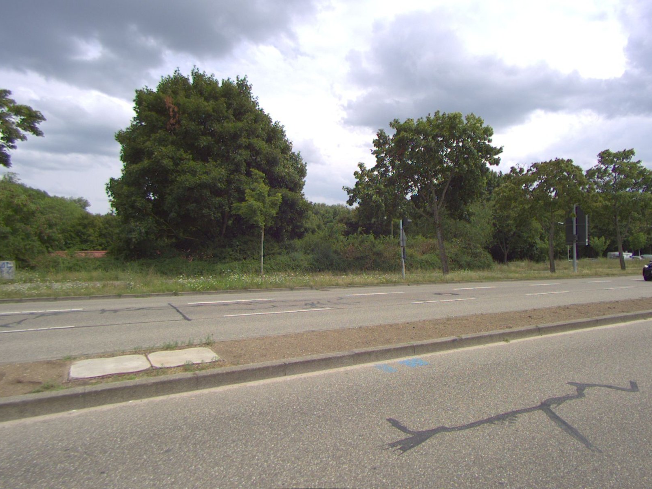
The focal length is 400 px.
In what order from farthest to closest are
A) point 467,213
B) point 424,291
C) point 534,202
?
point 534,202, point 467,213, point 424,291

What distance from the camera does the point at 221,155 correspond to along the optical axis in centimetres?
2347

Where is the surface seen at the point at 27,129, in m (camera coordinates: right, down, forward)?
(-11.00, -4.08, 14.59)

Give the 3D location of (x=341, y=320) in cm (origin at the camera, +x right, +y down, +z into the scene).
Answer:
(32, 152, 836)

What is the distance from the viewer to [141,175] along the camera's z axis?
22872mm

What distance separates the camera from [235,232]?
2569 cm

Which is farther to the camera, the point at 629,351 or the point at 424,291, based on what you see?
the point at 424,291

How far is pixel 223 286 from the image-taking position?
1680 cm

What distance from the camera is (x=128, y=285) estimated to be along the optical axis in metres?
15.8

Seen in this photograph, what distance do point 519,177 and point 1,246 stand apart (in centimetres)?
3373

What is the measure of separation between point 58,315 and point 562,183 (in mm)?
31203

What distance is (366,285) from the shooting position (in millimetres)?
18523

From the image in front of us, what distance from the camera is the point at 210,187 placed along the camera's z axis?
2595cm

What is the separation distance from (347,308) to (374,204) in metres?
14.7

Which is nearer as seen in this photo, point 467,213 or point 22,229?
point 22,229

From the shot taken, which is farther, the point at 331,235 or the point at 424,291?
the point at 331,235

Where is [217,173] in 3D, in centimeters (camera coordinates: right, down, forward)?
(-591, -368, 2167)

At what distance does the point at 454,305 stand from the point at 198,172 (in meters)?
15.7

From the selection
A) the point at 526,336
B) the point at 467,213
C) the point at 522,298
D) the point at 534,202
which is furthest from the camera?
the point at 534,202

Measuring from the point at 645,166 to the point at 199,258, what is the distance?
1565 inches

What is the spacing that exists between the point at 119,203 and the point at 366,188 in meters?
14.1

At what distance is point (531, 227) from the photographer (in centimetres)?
5931

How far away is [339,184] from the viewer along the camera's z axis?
2594 cm
